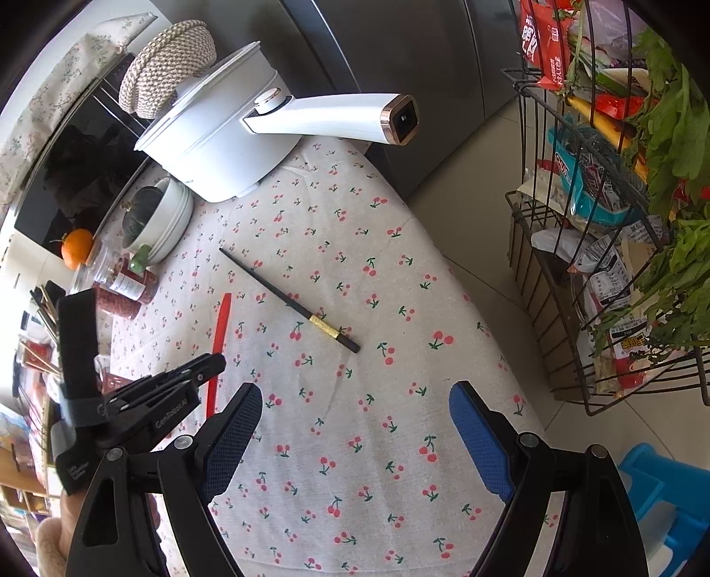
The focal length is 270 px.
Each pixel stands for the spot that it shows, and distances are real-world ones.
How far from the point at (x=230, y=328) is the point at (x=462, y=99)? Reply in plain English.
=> Straight-line distance, the point at (x=462, y=99) to the point at (x=230, y=328): 68.8 cm.
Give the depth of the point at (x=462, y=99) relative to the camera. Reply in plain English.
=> The point at (x=462, y=99) has a depth from the camera of 47.4 cm.
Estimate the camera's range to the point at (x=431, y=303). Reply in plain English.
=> In this image, the depth of the point at (x=431, y=303) is roughly 20.0 cm.
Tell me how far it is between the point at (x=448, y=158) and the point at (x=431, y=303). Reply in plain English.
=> Straight-line distance, the point at (x=448, y=158) to the point at (x=431, y=303): 59.8 cm.
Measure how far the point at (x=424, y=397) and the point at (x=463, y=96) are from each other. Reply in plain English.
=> The straight-line distance between the point at (x=424, y=397) and the point at (x=463, y=96) is 68.2 cm.
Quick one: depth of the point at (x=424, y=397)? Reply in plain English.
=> In camera coordinates, the point at (x=424, y=397) has a depth of 17.8 cm.
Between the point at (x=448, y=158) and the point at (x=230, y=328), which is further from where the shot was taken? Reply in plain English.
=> Depth comparison of the point at (x=230, y=328) and the point at (x=448, y=158): the farther is the point at (x=448, y=158).
